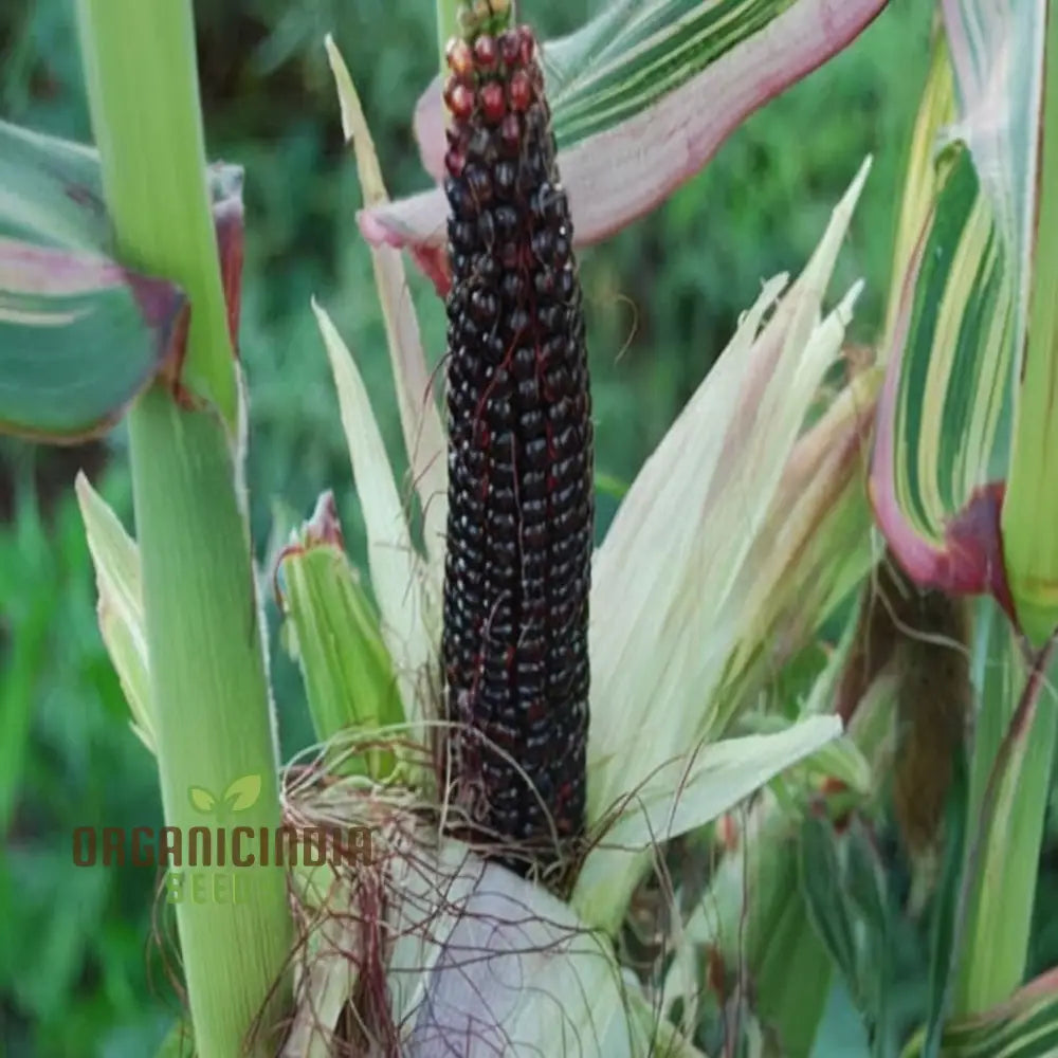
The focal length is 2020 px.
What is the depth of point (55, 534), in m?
0.616
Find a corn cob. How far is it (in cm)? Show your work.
Position in the image: (512, 461)
Opposite edges: (506, 30), (525, 868)
Span in the image = √((525 - 506)² + (868 - 30)²) = 838 px
Physical span ≈ 17.5 cm
Distance from the camera = focal length · physical span / span in the image = 2020 · 17.5 / 838 = 42.2 cm
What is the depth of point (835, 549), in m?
0.513
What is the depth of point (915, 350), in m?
0.492
